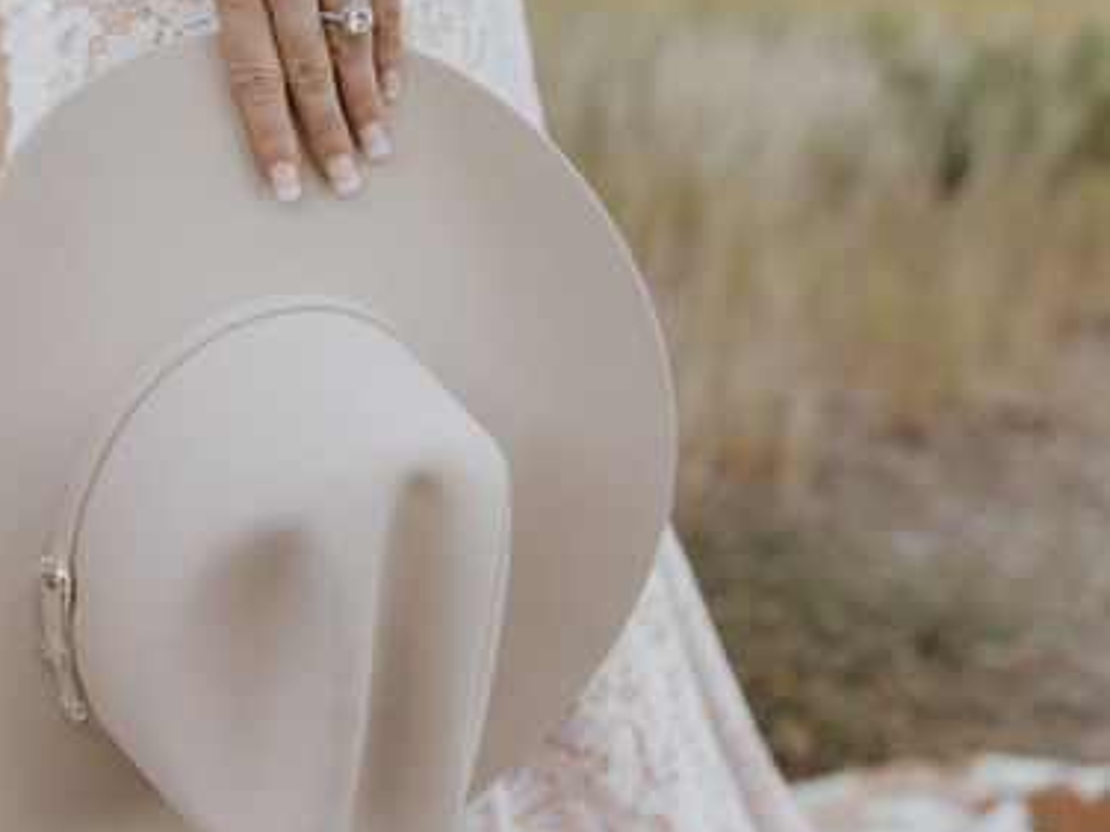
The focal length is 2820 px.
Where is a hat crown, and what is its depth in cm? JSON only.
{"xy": [296, 591], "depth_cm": 98.0}
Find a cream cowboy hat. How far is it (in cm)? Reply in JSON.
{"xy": [243, 511], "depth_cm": 96.7}
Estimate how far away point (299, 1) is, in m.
1.003
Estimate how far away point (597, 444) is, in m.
1.139
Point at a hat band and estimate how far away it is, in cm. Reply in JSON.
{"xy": [104, 441], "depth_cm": 100.4}
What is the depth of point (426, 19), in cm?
115.2
